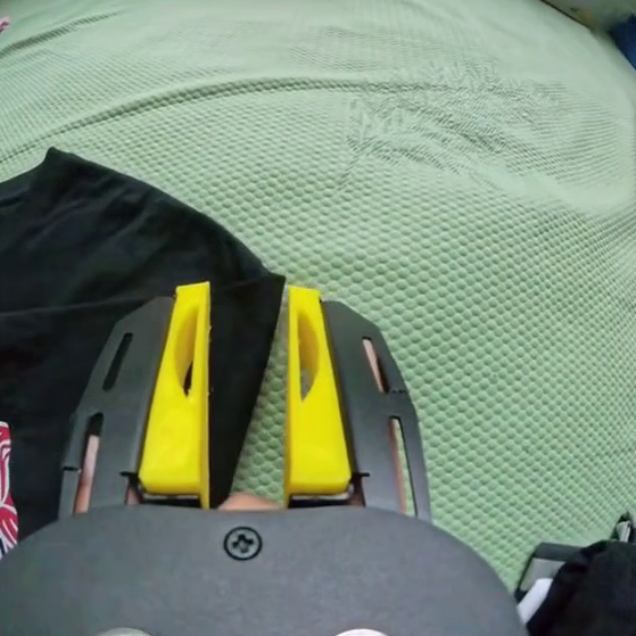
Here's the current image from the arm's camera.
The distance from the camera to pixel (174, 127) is 20.9 cm.
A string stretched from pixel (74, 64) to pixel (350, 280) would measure 41.5 cm.
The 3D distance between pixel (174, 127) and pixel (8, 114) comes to 25.1 cm.
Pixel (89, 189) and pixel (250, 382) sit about 18.2 cm from each other.
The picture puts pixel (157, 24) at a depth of 26.1 cm.
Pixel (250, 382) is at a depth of 16.1 cm.
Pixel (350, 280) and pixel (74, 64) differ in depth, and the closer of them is pixel (350, 280).
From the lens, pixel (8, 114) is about 19.8 cm away.
